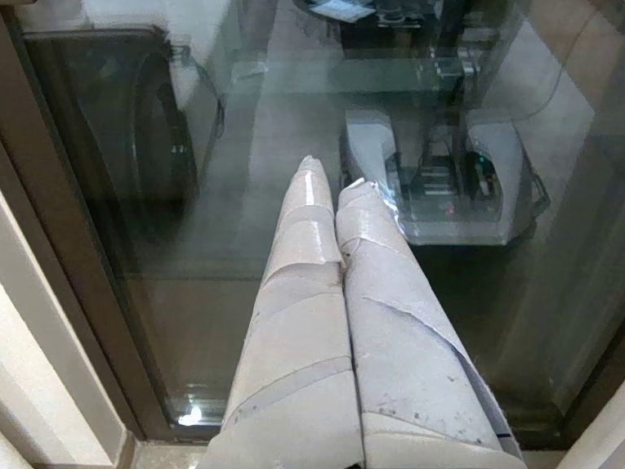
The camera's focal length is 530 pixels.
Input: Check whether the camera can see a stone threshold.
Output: Yes
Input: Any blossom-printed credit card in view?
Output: No
